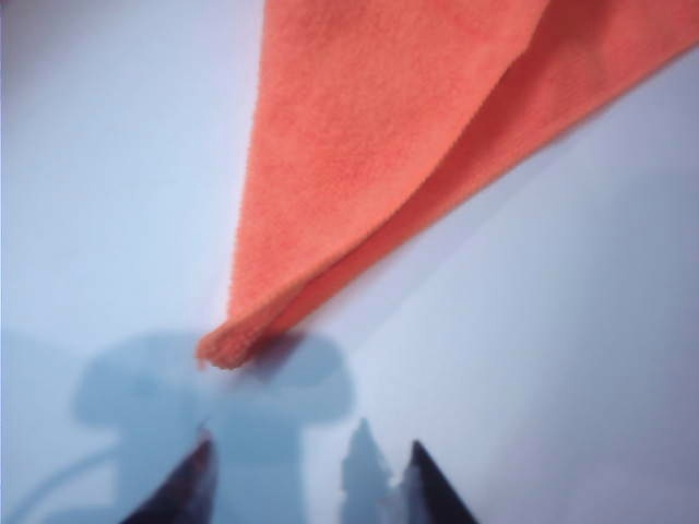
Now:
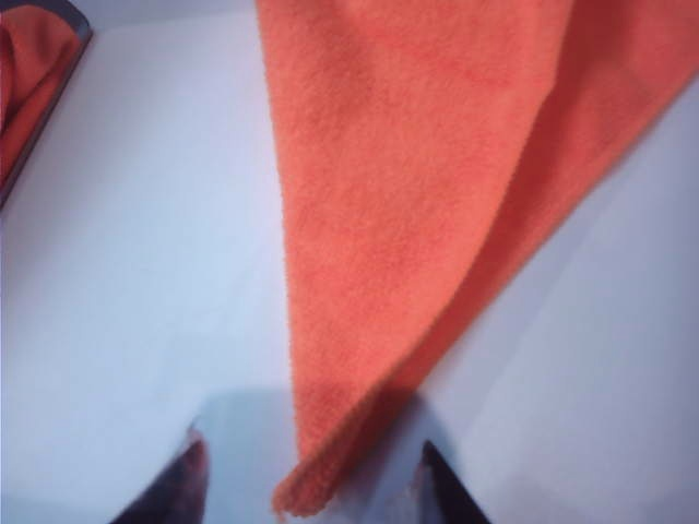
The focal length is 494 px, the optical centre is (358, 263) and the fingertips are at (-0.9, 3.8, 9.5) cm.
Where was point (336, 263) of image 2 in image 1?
[296, 163]
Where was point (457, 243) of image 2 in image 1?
[408, 170]
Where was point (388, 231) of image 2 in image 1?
[349, 145]
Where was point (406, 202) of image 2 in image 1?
[372, 122]
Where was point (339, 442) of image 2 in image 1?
[266, 311]
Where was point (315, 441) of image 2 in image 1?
[244, 308]
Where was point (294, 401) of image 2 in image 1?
[232, 274]
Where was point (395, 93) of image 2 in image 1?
[386, 19]
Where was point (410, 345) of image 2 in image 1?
[346, 247]
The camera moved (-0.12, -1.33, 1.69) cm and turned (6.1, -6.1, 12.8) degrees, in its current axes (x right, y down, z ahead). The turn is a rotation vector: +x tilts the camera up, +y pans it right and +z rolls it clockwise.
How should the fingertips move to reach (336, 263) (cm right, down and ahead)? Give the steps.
In image 1: (296, 163)
Lens distortion: small
Without the rotation = (296, 163) rotated by (-6.1, 6.1, -12.8) degrees = (335, 227)
Disparity in y = 227 - 263 = -36 px
Pixels from centre = 227 - 263 = -36 px
Depth = (focal length * move down - pixels from centre * move ahead) / disparity = (494 * (-1.33) - (-36) * 1.69) / (-36) = (-657.02 - (-60.84)) / (-36) = -596.18 / (-36) = 16.6 cm
Right of the camera = (x - centre x) * depth / focal length = (336 - 358) * 16.6 / 494 = -0.7 cm
Down from the camera = (y - centre y) * depth / focal length = (263 - 263) * 16.6 / 494 = 0.0 cm
Offset = (right, down, depth) - fingertips = (-0.7, 0.0, 16.6) - (-0.9, 3.8, 9.5) = (0.2, -3.8, 7.1) cm
Would closing now pinch that exact spot? no
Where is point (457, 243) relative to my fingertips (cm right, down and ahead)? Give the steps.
In image 1: (408, 170)
Lens distortion: small
Without the rotation = (408, 170) rotated by (-6.1, 6.1, -12.8) degrees = (444, 208)
Disparity in y = 208 - 243 = -35 px
Pixels from centre = 208 - 263 = -55 px
Depth = (focal length * move down - pixels from centre * move ahead) / disparity = (494 * (-1.33) - (-55) * 1.69) / (-35) = (-657.02 - (-92.95)) / (-35) = -564.07 / (-35) = 16.1 cm
Right of the camera = (x - centre x) * depth / focal length = (457 - 358) * 16.1 / 494 = 3.2 cm
Down from the camera = (y - centre y) * depth / focal length = (243 - 263) * 16.1 / 494 = -0.7 cm
Offset = (right, down, depth) - fingertips = (3.2, -0.7, 16.1) - (-0.9, 3.8, 9.5) = (4.1, -4.5, 6.6) cm
Would closing now pinch that exact spot? no
